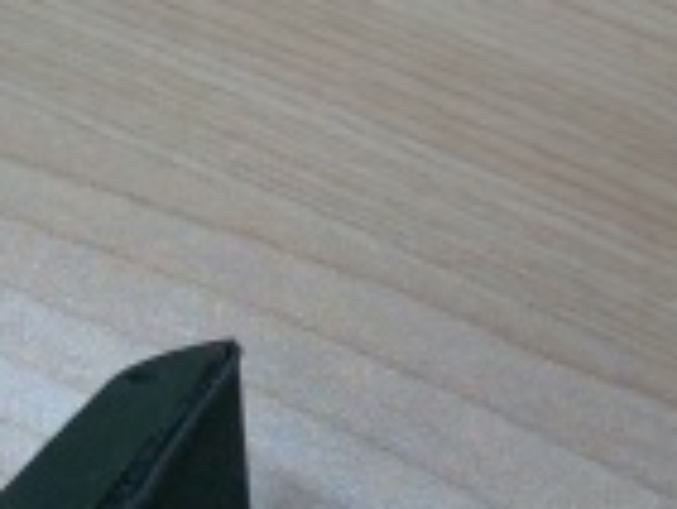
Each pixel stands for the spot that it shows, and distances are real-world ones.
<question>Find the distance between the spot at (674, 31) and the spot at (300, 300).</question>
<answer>Around 6.4 centimetres.</answer>
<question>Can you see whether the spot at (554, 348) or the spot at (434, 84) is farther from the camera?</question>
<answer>The farther one is the spot at (434, 84).</answer>
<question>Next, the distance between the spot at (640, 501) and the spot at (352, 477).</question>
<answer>Looks like 3.1 centimetres.</answer>
